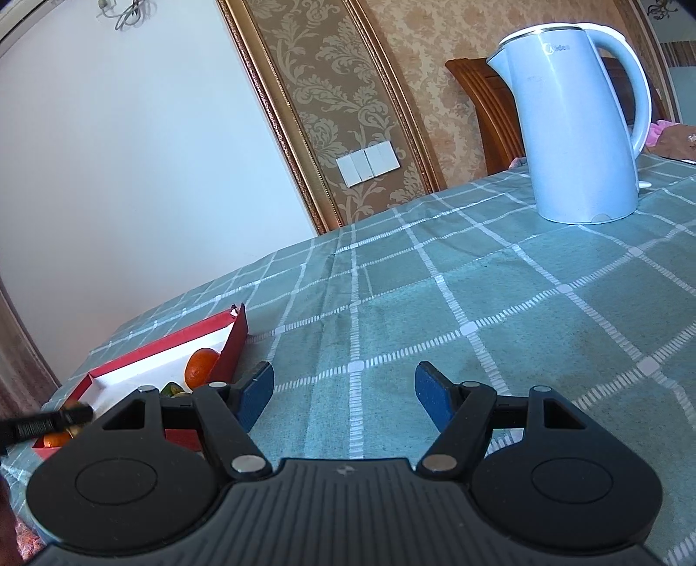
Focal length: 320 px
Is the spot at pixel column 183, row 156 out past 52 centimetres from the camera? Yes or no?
yes
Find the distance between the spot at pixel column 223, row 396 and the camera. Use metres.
approximately 0.093 metres
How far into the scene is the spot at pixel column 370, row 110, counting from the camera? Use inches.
approximately 33.6 inches
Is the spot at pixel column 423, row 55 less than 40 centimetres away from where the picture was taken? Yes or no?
no
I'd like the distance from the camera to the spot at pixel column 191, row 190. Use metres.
approximately 0.882 metres
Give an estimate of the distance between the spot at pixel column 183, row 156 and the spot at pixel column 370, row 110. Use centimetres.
approximately 58.1 centimetres
